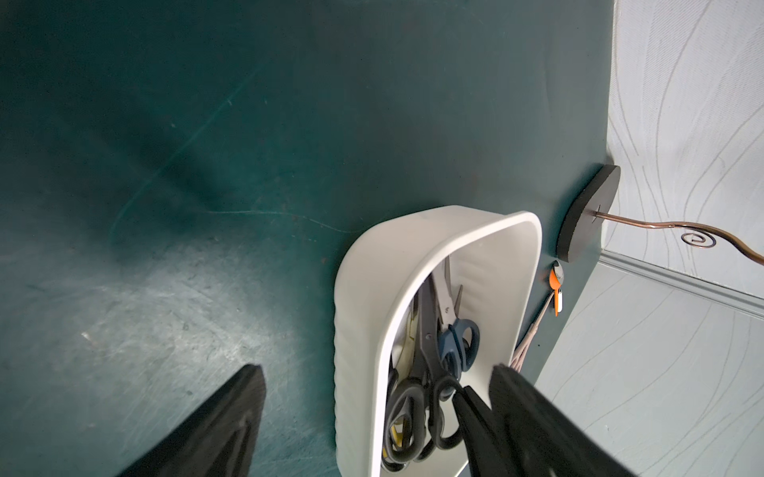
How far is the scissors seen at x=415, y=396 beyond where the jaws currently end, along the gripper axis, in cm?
~7.0 centimetres
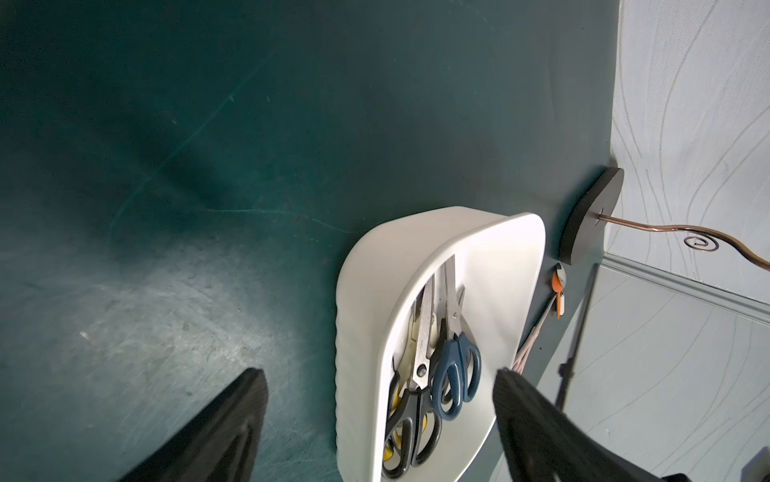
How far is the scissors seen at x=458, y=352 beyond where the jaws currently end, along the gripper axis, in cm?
~10.5 centimetres
